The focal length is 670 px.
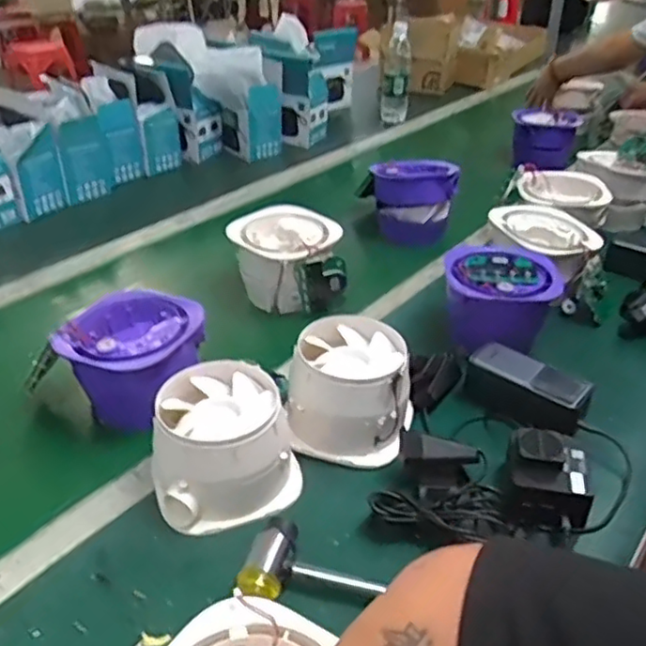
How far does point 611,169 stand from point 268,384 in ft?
2.524

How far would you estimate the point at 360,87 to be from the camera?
1.694m

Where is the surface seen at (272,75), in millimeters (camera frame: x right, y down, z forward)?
(-102, -501, 1355)

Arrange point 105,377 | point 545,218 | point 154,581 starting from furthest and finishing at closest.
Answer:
point 545,218
point 105,377
point 154,581

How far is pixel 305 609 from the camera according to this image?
551 millimetres

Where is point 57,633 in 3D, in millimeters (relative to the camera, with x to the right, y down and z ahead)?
(-207, 242, 527)

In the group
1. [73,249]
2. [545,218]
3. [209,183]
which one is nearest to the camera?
[545,218]

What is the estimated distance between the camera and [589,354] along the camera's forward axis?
0.861 meters

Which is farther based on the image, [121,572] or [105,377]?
[105,377]

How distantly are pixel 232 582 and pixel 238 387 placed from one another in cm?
18.5

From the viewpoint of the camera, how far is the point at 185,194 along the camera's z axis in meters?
1.351

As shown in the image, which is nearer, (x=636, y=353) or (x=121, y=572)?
(x=121, y=572)

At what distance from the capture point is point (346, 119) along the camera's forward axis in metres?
1.710

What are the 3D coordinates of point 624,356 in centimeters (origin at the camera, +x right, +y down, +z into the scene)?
(39.2, 4.3, 86.0)

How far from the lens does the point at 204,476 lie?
0.593 m

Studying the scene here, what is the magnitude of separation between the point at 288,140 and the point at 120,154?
39.8cm

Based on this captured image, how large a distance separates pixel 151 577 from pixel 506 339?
483 millimetres

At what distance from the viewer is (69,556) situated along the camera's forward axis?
58.7 cm

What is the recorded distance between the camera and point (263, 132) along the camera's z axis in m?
1.367

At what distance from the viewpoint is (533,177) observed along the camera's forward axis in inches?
41.49

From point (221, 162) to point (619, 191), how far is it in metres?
0.758

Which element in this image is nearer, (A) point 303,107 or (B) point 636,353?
(B) point 636,353

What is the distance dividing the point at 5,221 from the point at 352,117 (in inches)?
36.10
